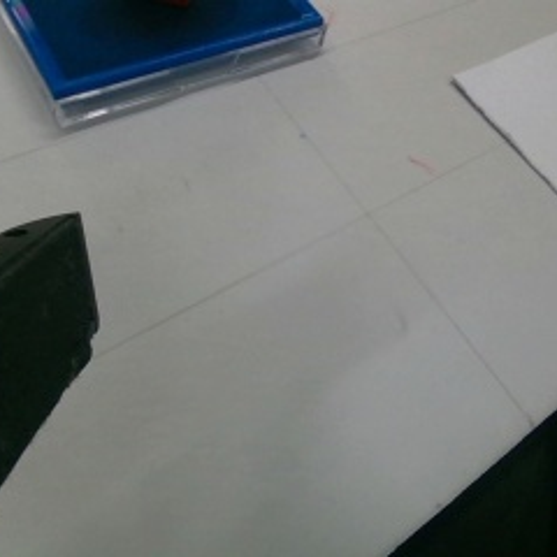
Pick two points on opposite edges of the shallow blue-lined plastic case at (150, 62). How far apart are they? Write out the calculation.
True span ≈ 12.1 cm
Edge pixels: (29, 62), (295, 62)
Span in the image = 295 − 29 = 266 px
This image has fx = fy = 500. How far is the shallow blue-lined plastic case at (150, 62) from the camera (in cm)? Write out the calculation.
Distance from the camera = focal length × true span / span in the image = 500 × 12.1 / 266 = 22.7 cm
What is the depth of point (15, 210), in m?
0.191
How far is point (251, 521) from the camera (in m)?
0.157
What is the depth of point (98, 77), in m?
0.206
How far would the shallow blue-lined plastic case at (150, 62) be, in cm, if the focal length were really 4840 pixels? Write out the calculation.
Distance from the camera = focal length × true span / span in the image = 4840 × 12.1 / 266 = 220.2 cm
